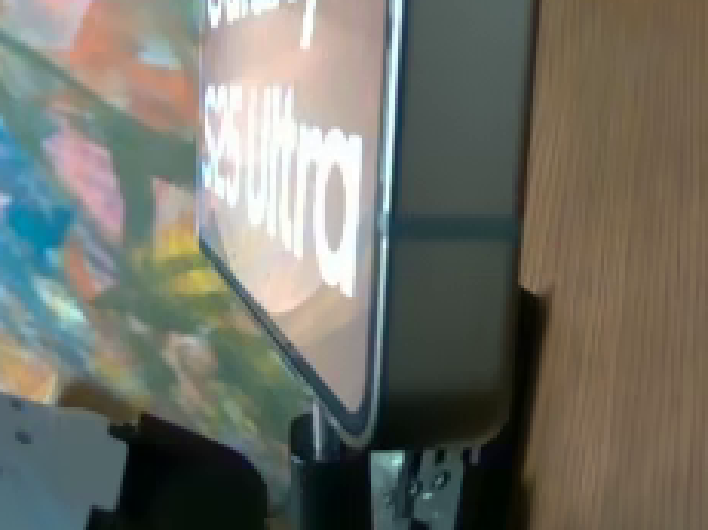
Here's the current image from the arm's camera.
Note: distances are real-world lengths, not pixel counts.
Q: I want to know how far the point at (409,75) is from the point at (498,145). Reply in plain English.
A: The straight-line distance between the point at (409,75) and the point at (498,145) is 7 mm.
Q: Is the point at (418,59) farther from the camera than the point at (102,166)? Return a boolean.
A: false
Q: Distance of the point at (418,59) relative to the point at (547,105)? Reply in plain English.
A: The point at (547,105) and the point at (418,59) are 589 mm apart.
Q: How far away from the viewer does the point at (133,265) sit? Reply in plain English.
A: The depth at the point at (133,265) is 1318 mm.
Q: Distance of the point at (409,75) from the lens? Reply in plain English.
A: The point at (409,75) has a depth from the camera of 61 mm.
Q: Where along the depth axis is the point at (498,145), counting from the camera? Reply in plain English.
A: The depth at the point at (498,145) is 62 mm.
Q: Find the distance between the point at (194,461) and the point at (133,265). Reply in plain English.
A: A string stretched from the point at (194,461) to the point at (133,265) would measure 982 mm.
